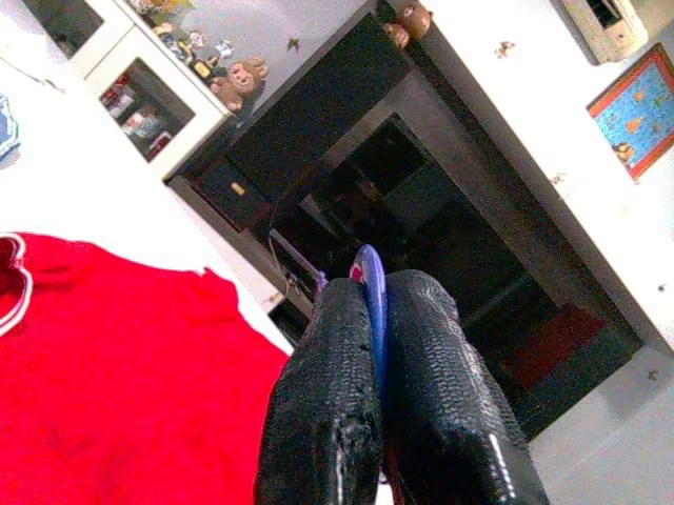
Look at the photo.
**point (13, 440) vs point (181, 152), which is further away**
Point (181, 152).

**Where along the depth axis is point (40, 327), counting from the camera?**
0.289 m.

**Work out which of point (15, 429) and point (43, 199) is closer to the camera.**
Point (15, 429).

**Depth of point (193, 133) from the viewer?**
1.332 m.

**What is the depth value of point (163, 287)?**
0.493 m.

